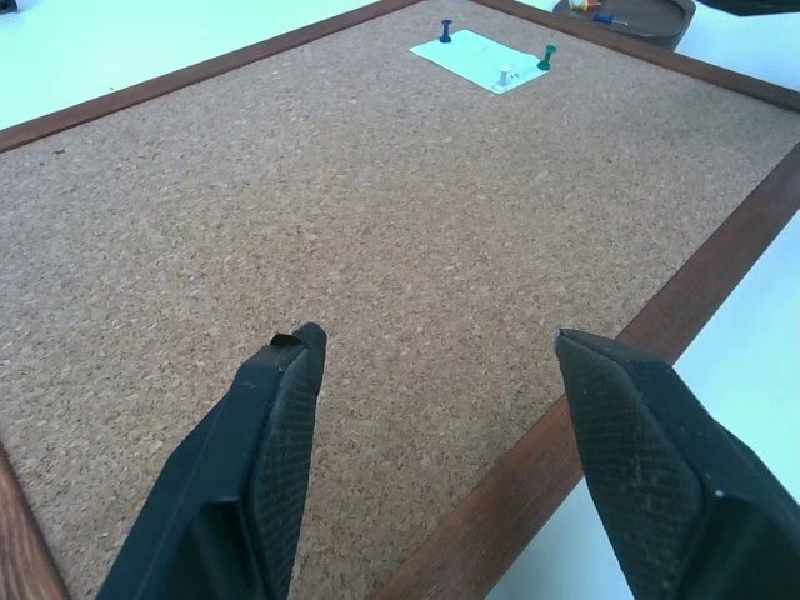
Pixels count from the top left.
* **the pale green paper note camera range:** 0.293 m
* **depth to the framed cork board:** 0.208 m
